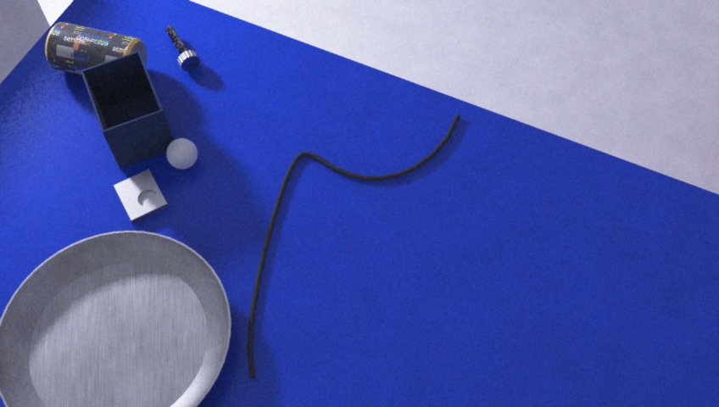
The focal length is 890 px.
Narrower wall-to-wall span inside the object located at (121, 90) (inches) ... 2.9 inches
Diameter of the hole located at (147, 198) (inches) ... 1.0 inches
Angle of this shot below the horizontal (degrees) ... 59°
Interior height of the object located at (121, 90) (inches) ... 3.2 inches
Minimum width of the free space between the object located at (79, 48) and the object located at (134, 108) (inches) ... 0.2 inches
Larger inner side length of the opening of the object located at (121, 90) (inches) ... 4.0 inches
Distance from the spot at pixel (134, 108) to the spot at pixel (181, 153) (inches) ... 5.2 inches
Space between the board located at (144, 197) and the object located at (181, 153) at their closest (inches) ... 1.1 inches
